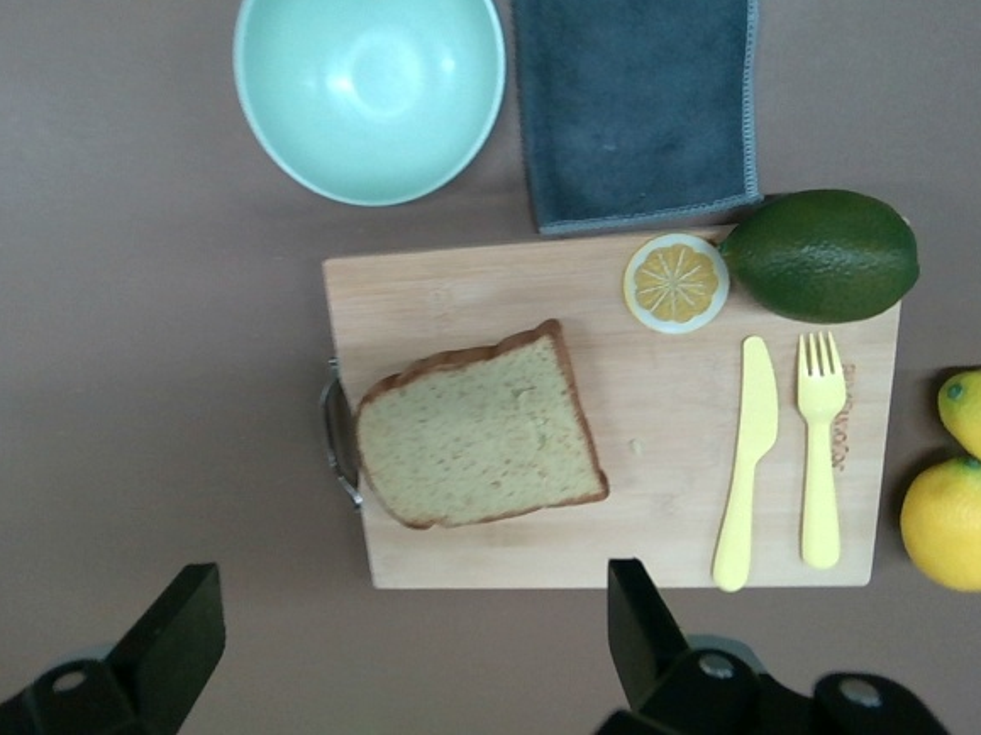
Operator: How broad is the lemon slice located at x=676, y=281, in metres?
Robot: approximately 0.058 m
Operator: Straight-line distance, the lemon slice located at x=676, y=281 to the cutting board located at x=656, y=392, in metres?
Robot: approximately 0.070 m
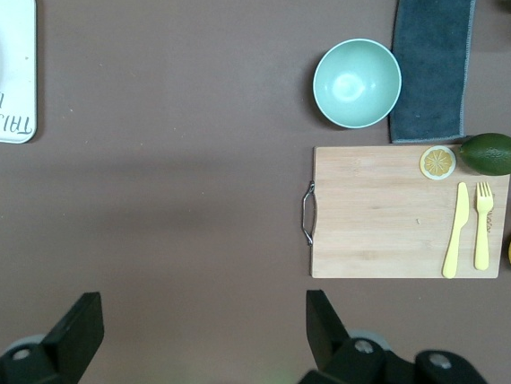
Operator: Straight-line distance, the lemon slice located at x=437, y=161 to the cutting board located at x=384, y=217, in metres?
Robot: approximately 0.129 m
